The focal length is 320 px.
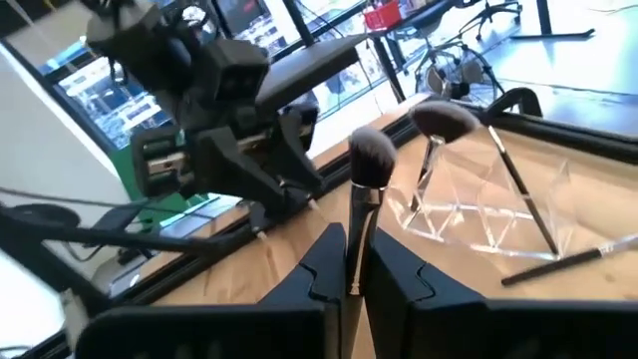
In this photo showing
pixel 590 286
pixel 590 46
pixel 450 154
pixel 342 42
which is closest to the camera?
pixel 590 286

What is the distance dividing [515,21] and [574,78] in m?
1.630

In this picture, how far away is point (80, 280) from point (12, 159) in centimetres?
299.9

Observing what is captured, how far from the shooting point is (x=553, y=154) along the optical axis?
402 millimetres

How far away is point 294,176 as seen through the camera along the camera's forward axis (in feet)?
0.932

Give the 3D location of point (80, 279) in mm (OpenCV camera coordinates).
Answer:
(-408, 167, 533)

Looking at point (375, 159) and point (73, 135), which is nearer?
point (375, 159)

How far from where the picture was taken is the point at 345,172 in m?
0.596

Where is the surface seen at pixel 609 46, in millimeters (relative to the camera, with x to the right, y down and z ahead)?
(1888, -884, 2130)

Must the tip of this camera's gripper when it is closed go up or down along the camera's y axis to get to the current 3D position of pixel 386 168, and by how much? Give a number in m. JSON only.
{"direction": "up", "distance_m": 0.021}

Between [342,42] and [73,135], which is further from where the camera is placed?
[73,135]

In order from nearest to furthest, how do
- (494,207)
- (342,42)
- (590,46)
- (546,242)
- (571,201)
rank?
(546,242)
(571,201)
(494,207)
(342,42)
(590,46)

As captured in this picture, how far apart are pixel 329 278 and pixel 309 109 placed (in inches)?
11.10

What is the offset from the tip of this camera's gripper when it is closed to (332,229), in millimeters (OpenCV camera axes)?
(-8, -3, -10)

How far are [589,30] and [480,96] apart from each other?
4.310 feet

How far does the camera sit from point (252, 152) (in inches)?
11.87

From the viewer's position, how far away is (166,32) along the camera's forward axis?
278 millimetres

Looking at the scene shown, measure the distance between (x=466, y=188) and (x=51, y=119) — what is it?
341.8 centimetres

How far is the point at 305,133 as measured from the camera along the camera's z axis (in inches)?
13.78

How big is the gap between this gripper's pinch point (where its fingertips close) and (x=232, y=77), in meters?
0.210

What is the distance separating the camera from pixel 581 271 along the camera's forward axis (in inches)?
10.85

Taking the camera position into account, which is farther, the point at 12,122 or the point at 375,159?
the point at 12,122

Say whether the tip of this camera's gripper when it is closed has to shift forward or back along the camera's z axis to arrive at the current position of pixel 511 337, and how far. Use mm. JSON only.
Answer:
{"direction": "back", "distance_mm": 74}

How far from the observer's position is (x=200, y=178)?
26.0 centimetres

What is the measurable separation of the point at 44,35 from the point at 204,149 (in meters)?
3.297

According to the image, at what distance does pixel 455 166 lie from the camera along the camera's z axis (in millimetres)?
478

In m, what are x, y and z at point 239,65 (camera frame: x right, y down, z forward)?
(-0.070, -0.094, 0.265)
